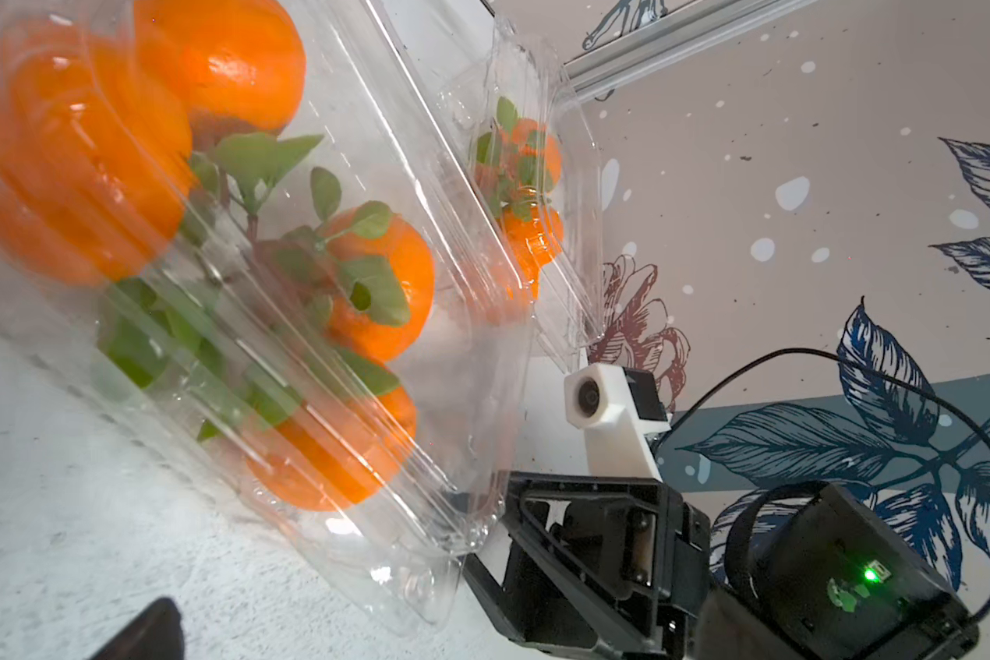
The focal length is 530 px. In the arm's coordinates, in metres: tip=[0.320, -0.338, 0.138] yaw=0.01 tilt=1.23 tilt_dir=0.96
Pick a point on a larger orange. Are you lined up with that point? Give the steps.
Larger orange: at (218, 44)
Spot straight below the gripper: (85, 597)
Offset right in the image ≈ -0.028 m (measured parallel to the ground, though from here the point appears right of the landing spot)
Offset up in the image ≈ 0.144 m
Image right, in the arm's axes = (cos(yaw), sin(yaw)) = (cos(0.01), sin(0.01)) = (1.000, 0.010)
Image up, in the arm's axes = (-sin(yaw), cos(yaw)) = (-0.010, 1.000)
Move = offset right × image right + offset up × image up = -0.028 × (1.000, 0.010) + 0.144 × (-0.010, 1.000) = (-0.029, 0.144) m
Target = tip + move = (0.320, -0.338) + (-0.029, 0.144) = (0.291, -0.194) m
Distance to move = √((-0.029)² + 0.144²) = 0.147 m
Lined up (within 0.02 m)? 0.147 ≥ 0.02, so no
